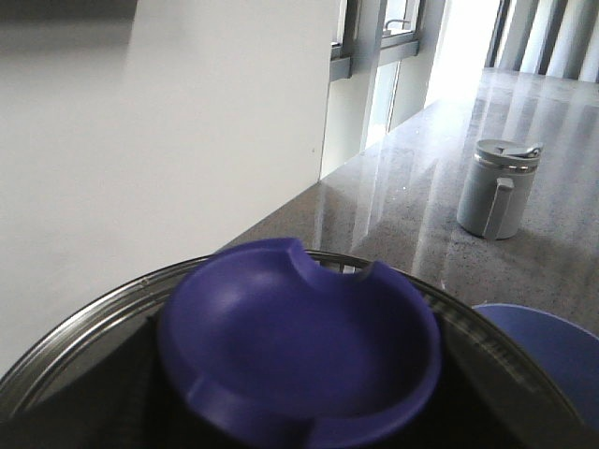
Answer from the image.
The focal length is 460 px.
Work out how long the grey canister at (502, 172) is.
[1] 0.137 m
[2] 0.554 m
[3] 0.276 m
[1] 0.137 m

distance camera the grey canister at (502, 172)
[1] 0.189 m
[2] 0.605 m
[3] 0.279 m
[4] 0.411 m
[2] 0.605 m

